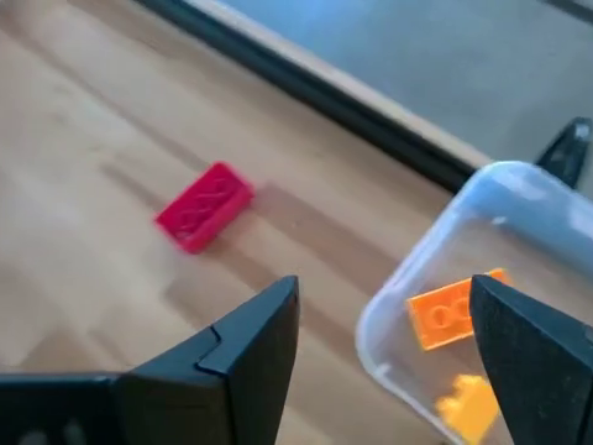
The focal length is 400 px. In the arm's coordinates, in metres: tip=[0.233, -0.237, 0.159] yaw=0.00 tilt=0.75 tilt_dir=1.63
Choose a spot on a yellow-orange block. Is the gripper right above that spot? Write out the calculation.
Yellow-orange block: at (468, 409)
Spot straight below the gripper: (378, 350)
Error right in the image ≈ 0.048 m
Error up in the image ≈ -0.035 m
Image right, in the arm's axes = (cos(yaw), sin(yaw)) = (cos(0.00), sin(0.00)) = (1.000, 0.000)
Image up, in the arm's axes = (-sin(yaw), cos(yaw)) = (0.000, 1.000)
Move = error right × image right + error up × image up = 0.048 × (1.000, 0.000) + (-0.035) × (0.000, 1.000) = (0.048, -0.035) m
Target = tip + move = (0.233, -0.237) + (0.048, -0.035) = (0.281, -0.272) m
Distance to move = √(0.048² + (-0.035)²) = 0.059 m
Lined up (within 0.02 m)? 0.059 ≥ 0.02, so no
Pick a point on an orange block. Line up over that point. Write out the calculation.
Orange block: at (437, 308)
Spot straight below the gripper: (378, 350)
Error right in the image ≈ 0.036 m
Error up in the image ≈ 0.022 m
Image right, in the arm's axes = (cos(yaw), sin(yaw)) = (cos(0.00), sin(0.00)) = (1.000, 0.000)
Image up, in the arm's axes = (-sin(yaw), cos(yaw)) = (0.000, 1.000)
Move = error right × image right + error up × image up = 0.036 × (1.000, 0.000) + 0.022 × (0.000, 1.000) = (0.036, 0.022) m
Target = tip + move = (0.233, -0.237) + (0.036, 0.022) = (0.269, -0.215) m
Distance to move = √(0.036² + 0.022²) = 0.042 m
Lined up already (within 0.02 m)? 0.042 ≥ 0.02, so no
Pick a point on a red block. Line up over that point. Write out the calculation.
Red block: at (193, 218)
Spot straight below the gripper: (378, 350)
Error right in the image ≈ -0.131 m
Error up in the image ≈ 0.088 m
Image right, in the arm's axes = (cos(yaw), sin(yaw)) = (cos(0.00), sin(0.00)) = (1.000, 0.000)
Image up, in the arm's axes = (-sin(yaw), cos(yaw)) = (0.000, 1.000)
Move = error right × image right + error up × image up = -0.131 × (1.000, 0.000) + 0.088 × (0.000, 1.000) = (-0.131, 0.088) m
Target = tip + move = (0.233, -0.237) + (-0.131, 0.088) = (0.102, -0.149) m
Distance to move = √((-0.131)² + 0.088²) = 0.158 m
Lined up already (within 0.02 m)? 0.158 ≥ 0.02, so no
